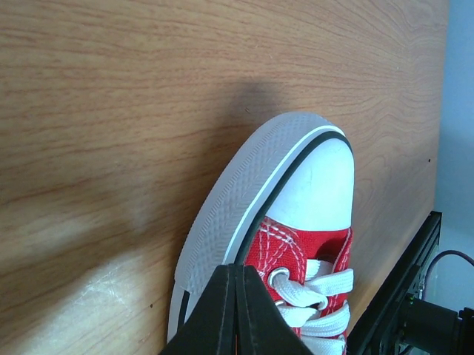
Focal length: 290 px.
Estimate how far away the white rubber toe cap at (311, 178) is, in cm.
11.5
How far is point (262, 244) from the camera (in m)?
0.10
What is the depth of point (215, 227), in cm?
10.7
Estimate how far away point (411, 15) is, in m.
0.33
